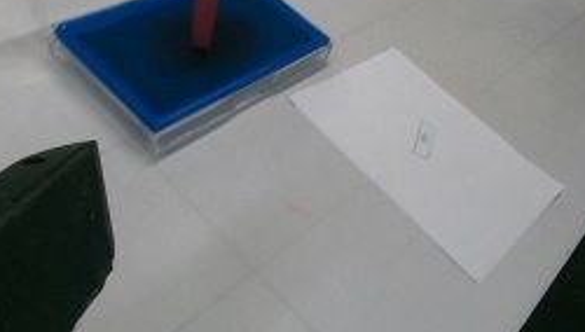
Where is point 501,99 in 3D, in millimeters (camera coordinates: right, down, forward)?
(148, -47, 354)

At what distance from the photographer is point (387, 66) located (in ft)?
1.13

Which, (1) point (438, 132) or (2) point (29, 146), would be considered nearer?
(2) point (29, 146)

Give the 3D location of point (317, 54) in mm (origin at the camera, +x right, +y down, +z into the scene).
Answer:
(16, -67, 317)

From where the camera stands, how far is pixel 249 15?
1.046 feet

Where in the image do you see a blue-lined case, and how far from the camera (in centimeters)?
(129, 61), 27.1 centimeters

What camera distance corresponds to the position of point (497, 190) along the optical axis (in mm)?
297

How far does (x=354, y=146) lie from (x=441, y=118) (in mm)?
72

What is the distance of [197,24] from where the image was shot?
0.905ft

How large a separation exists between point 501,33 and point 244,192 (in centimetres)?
27.6

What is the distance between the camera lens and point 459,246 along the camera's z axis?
0.863 ft

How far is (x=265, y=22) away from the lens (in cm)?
31.8

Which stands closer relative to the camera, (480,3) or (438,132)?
(438,132)

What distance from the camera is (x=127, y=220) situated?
0.751ft

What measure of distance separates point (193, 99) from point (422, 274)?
0.14 m

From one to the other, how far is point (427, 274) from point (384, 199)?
46 mm

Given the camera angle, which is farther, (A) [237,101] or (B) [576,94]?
(B) [576,94]

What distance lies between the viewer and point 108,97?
0.850 feet
